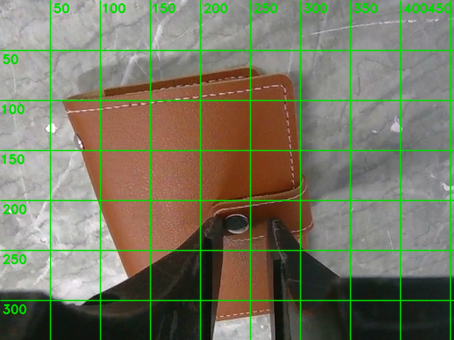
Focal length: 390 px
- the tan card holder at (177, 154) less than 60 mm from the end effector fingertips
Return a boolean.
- True
